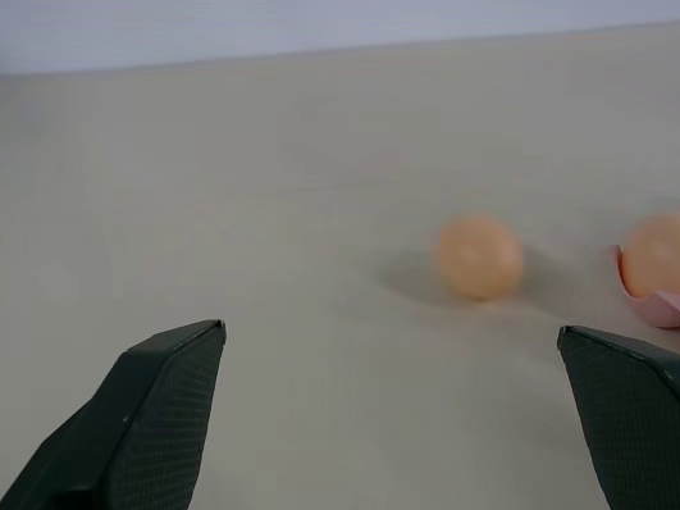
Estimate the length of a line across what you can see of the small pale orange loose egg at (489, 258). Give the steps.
Real size ≈ 4.3 cm
Edges: (434, 258), (523, 258)
Size in pixels = 523 − 434 = 89 px
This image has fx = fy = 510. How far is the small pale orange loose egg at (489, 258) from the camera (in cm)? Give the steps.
Distance = focal length × real size ÷ size in pixels = 510 × 4.3 ÷ 89 = 24.6 cm
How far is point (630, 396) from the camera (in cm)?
7.8
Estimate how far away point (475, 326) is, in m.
0.236
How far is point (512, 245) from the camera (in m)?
0.245
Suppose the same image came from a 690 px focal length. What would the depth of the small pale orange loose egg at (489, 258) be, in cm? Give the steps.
Distance = focal length × real size ÷ size in pixels = 690 × 4.3 ÷ 89 = 33.3 cm
